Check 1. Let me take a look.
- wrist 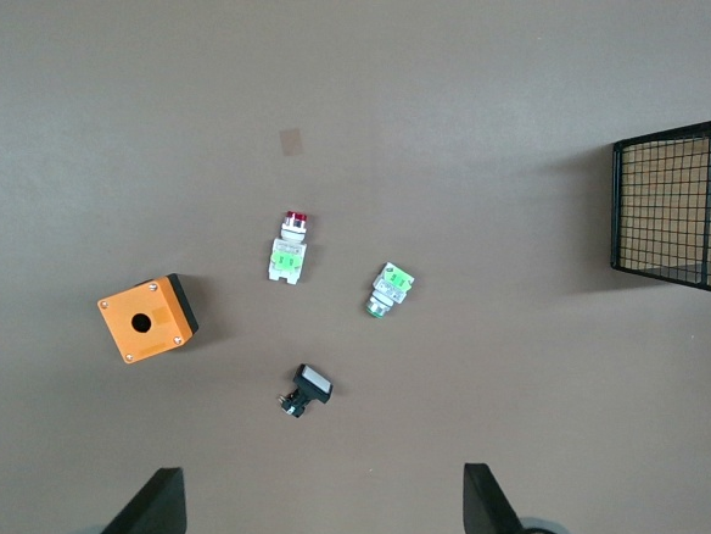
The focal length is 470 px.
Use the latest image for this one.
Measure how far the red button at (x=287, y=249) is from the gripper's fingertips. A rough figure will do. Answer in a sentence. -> That's about 405 mm.
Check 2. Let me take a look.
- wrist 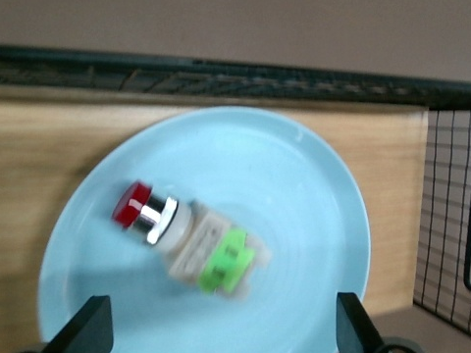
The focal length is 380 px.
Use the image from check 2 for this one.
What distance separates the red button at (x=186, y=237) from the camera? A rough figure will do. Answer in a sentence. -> That's 199 mm.
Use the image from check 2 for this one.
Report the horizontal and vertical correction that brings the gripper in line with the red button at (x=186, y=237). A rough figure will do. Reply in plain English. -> 23 mm left and 18 mm up in the end effector's frame.
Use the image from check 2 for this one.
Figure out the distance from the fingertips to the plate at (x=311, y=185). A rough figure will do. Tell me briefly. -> Looks like 105 mm.
